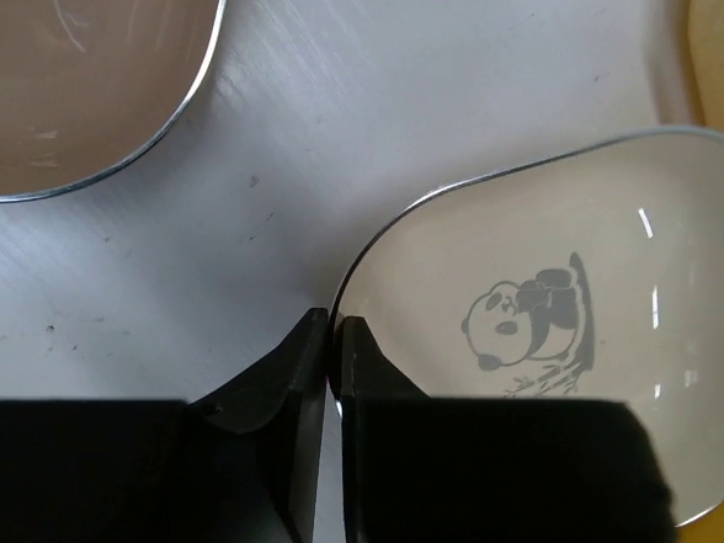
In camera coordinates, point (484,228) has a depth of 17 centimeters.
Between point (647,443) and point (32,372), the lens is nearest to point (647,443).
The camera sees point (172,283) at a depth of 15 centimeters.
